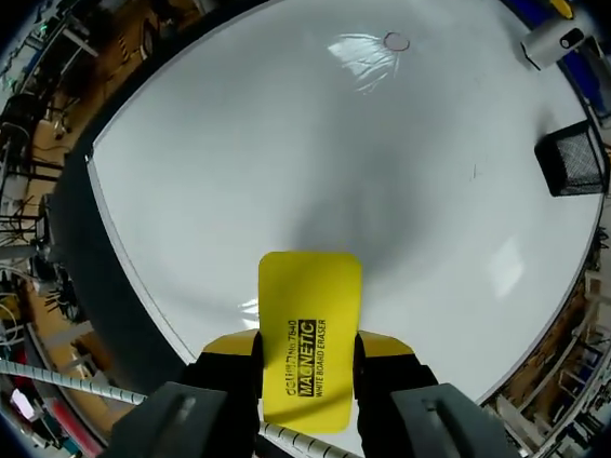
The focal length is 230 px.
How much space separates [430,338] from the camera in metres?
0.17

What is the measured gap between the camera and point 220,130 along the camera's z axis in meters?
0.18

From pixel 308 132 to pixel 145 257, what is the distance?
0.20 metres

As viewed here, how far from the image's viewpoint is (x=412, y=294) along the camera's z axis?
0.17 m

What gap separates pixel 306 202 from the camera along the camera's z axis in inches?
6.97

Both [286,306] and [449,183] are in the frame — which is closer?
[286,306]

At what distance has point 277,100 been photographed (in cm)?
17.8

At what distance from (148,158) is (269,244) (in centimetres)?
15.8

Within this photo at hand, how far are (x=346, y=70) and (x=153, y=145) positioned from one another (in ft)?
0.67

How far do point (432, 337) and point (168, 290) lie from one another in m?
0.25

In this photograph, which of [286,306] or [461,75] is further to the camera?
[461,75]

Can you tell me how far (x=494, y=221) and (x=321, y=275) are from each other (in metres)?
0.19

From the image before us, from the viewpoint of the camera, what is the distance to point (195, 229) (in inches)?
7.18

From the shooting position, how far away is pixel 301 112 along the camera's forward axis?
177mm

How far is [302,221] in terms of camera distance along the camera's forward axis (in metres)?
0.18

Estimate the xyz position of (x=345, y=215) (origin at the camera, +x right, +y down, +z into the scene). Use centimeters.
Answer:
(3.1, -1.1, 17.6)

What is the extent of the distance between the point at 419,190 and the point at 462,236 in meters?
0.06

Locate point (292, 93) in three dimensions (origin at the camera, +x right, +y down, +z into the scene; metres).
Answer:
(-0.012, -0.121, 0.178)

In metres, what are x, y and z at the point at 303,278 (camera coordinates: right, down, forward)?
(-0.001, 0.021, 0.097)

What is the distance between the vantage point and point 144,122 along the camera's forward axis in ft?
0.61

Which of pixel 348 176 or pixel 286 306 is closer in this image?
pixel 286 306
